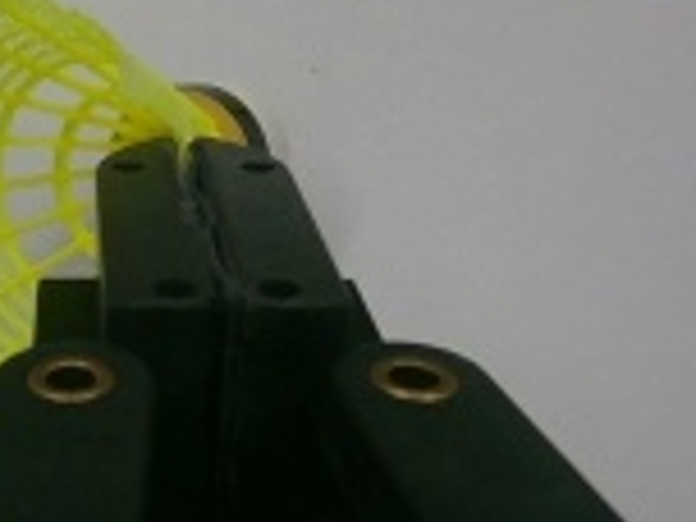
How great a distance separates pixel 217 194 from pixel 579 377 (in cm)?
9.3

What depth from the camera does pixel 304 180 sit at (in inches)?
7.66

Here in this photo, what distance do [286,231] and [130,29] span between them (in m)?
0.133

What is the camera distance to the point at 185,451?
8.6 cm

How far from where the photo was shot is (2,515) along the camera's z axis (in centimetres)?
6.0

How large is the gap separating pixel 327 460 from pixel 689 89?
0.539ft

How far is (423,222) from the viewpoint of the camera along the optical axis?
0.192 meters

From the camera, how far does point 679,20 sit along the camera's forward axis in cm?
23.4

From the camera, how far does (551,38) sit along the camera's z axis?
22.6 centimetres

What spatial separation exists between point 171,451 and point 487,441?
0.027 metres

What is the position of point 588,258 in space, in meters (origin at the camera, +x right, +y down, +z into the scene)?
(0.041, 0.000, 0.193)

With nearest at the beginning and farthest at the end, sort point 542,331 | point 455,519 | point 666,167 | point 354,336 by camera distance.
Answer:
point 455,519 → point 354,336 → point 542,331 → point 666,167

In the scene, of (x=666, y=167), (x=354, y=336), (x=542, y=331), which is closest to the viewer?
(x=354, y=336)

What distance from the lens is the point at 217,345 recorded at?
0.281ft

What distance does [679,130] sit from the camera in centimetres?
21.5

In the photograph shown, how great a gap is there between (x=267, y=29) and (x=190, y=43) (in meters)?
0.017

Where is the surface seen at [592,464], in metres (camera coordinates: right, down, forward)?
(0.037, 0.032, 0.168)

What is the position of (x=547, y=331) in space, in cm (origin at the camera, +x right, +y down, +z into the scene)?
(3.2, 1.2, 18.2)

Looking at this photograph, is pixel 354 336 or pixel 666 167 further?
pixel 666 167

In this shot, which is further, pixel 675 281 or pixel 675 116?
pixel 675 116

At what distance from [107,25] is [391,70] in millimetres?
62

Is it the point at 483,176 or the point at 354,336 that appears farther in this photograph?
the point at 483,176

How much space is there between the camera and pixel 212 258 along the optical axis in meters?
0.093
